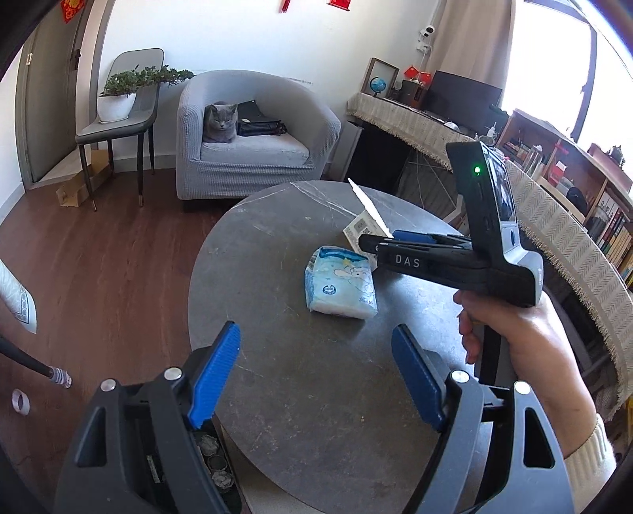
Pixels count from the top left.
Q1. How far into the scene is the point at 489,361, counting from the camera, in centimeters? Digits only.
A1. 14.5

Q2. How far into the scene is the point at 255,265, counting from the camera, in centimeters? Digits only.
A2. 21.8

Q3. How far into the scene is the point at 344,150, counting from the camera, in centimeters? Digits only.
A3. 153.5

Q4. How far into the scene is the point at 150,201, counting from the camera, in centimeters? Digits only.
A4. 103.4

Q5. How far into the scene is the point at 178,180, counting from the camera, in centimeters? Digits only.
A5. 88.4

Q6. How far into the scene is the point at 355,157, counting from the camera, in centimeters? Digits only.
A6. 149.0

